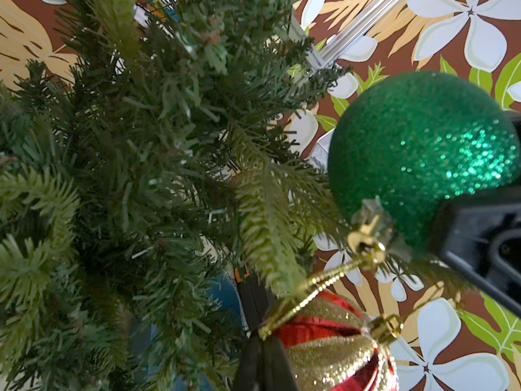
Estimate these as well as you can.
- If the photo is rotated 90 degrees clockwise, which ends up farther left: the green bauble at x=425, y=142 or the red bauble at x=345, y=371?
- the red bauble
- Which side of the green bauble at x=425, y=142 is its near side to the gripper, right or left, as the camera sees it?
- left
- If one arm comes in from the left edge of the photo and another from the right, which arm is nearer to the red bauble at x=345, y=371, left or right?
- right
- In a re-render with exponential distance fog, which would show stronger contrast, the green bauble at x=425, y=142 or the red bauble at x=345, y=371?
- the green bauble
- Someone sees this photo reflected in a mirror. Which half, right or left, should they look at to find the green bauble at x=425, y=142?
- left
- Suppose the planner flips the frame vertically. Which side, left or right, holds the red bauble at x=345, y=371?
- right
